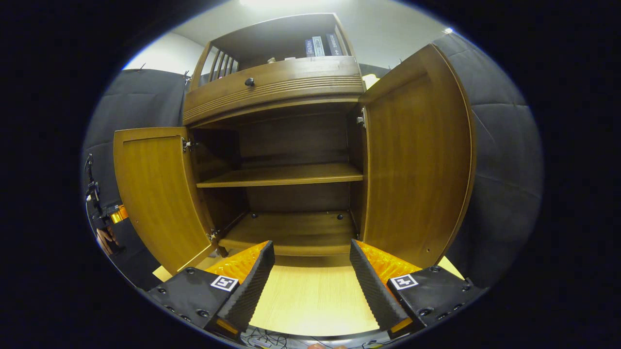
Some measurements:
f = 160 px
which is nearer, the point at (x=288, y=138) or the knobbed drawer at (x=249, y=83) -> The knobbed drawer at (x=249, y=83)
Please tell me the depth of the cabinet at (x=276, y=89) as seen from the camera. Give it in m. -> 0.333 m
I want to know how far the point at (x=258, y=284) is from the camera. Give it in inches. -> 3.3 in
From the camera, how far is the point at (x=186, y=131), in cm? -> 38.8 cm
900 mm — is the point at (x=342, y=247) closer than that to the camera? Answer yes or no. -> Yes
